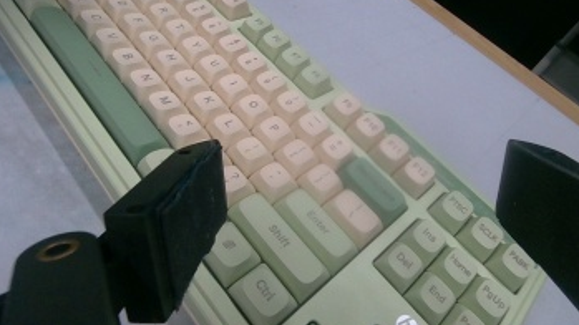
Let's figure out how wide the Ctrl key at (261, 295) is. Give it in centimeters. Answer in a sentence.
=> The estimated width of the Ctrl key at (261, 295) is 1.6 cm.
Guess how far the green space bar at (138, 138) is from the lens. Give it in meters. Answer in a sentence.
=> The z-distance from the camera to the green space bar at (138, 138) is 0.164 m.
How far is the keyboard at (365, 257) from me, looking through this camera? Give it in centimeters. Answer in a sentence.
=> Looking through the camera, the keyboard at (365, 257) is about 16.5 cm away.
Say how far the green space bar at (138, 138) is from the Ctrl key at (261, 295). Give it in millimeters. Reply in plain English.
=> Straight-line distance, the green space bar at (138, 138) to the Ctrl key at (261, 295): 91 mm.
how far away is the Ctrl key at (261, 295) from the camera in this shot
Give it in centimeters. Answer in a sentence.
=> The distance between the lens and the Ctrl key at (261, 295) is 13.6 cm.
